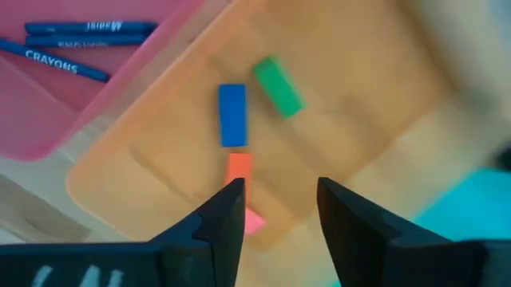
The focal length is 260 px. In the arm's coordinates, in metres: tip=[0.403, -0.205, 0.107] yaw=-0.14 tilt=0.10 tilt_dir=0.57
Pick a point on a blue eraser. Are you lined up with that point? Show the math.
Blue eraser: pixel (233, 111)
Going straight down, the gripper lands at: (263, 128)
Offset right in the picture ~ -0.023 m
Offset up in the picture ~ 0.016 m
Picture right, in the arm's axes = (cos(yaw), sin(yaw)) = (cos(-0.14), sin(-0.14)) = (0.990, -0.140)
Picture up, in the arm's axes = (-sin(yaw), cos(yaw)) = (0.140, 0.990)
Move = offset right * picture right + offset up * picture up = -0.023 * (0.990, -0.140) + 0.016 * (0.140, 0.990) = (-0.021, 0.019) m
Goal = tip + move = (0.403, -0.205) + (-0.021, 0.019) = (0.382, -0.186) m
Distance to move = sqrt((-0.021)**2 + 0.019**2) = 0.028 m
Lined up (within 0.02 m)? 0.028 >= 0.02, so no
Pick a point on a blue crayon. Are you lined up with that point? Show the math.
Blue crayon: pixel (104, 27)
Going straight down, the gripper lands at: (263, 128)
Offset right in the picture ~ -0.108 m
Offset up in the picture ~ 0.074 m
Picture right, in the arm's axes = (cos(yaw), sin(yaw)) = (cos(-0.14), sin(-0.14)) = (0.990, -0.140)
Picture up, in the arm's axes = (-sin(yaw), cos(yaw)) = (0.140, 0.990)
Move = offset right * picture right + offset up * picture up = -0.108 * (0.990, -0.140) + 0.074 * (0.140, 0.990) = (-0.097, 0.088) m
Goal = tip + move = (0.403, -0.205) + (-0.097, 0.088) = (0.306, -0.117) m
Distance to move = sqrt((-0.097)**2 + 0.088**2) = 0.131 m
Lined up (within 0.02 m)? 0.131 >= 0.02, so no
